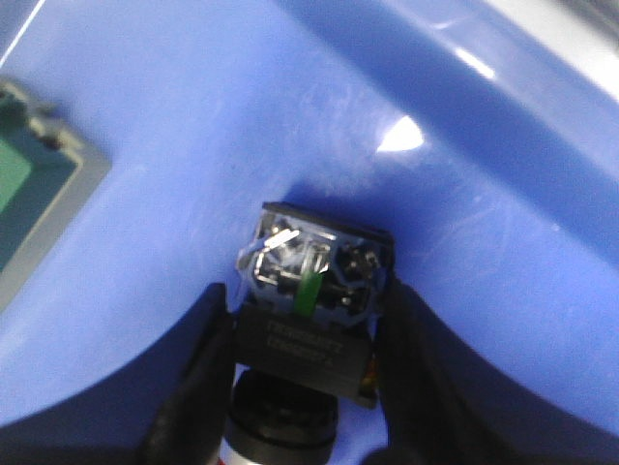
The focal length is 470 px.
Roughly how much farther back than pixel (x=79, y=400) is pixel (x=31, y=32) (metres)? Number only. 0.079
Find the distance between the blue tray located at (x=289, y=116) and the camera. I need it in metres. Number only. 0.139
Length of the straight line joining the blue tray located at (x=289, y=116) and pixel (x=214, y=321) (metres)? Number only. 0.065
Pixel (x=123, y=415) and pixel (x=55, y=313): which is further from the camera? pixel (x=55, y=313)
How much distance separates the camera from pixel (x=214, y=321) (metres)? Number only. 0.103
distance camera pixel (x=182, y=257)
I need it in metres. Number only. 0.147
